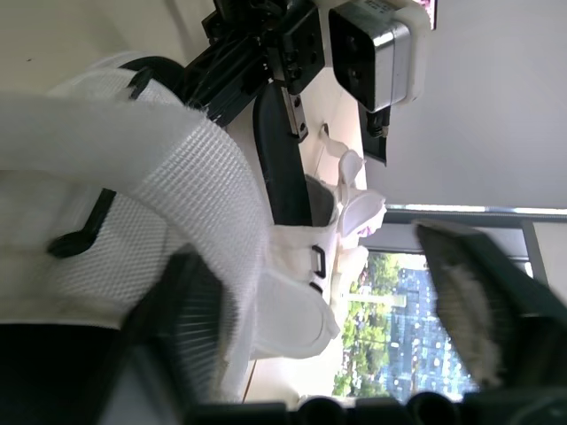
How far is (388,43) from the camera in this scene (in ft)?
0.428

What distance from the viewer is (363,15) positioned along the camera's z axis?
5.43 inches

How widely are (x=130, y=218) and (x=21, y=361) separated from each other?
0.044m

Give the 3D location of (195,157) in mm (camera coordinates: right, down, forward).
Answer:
(-20, -13, 77)

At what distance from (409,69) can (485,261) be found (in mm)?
99

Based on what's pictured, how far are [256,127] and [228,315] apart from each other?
170 millimetres

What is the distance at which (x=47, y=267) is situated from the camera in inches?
3.59

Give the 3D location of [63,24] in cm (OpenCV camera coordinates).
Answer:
(-9.2, -7.9, 14.2)

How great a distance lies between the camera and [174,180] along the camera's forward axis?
7.5cm

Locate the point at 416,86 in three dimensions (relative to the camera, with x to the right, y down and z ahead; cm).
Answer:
(5.7, -5.5, 14.7)

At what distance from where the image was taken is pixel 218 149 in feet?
0.269

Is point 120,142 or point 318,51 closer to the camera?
point 120,142

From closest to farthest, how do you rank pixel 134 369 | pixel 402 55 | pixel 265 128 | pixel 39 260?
pixel 134 369, pixel 39 260, pixel 402 55, pixel 265 128

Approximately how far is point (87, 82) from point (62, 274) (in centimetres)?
7.8

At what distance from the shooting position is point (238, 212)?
8.7 cm

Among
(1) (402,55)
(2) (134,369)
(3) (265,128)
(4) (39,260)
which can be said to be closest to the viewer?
(2) (134,369)

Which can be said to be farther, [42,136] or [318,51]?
[318,51]

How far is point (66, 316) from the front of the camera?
88 millimetres

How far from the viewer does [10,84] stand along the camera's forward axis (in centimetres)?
12.5

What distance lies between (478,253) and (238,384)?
0.270ft

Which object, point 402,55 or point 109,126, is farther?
point 402,55

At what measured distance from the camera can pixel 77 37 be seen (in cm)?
14.8

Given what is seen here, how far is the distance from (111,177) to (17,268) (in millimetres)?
42
